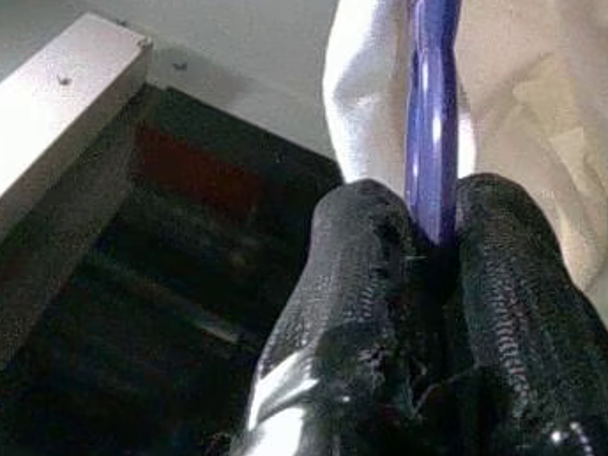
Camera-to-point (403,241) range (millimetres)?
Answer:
78
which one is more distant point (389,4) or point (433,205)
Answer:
point (389,4)
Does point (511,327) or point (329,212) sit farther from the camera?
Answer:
point (329,212)
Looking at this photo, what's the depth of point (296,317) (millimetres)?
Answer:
70
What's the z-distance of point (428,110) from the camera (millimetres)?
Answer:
83
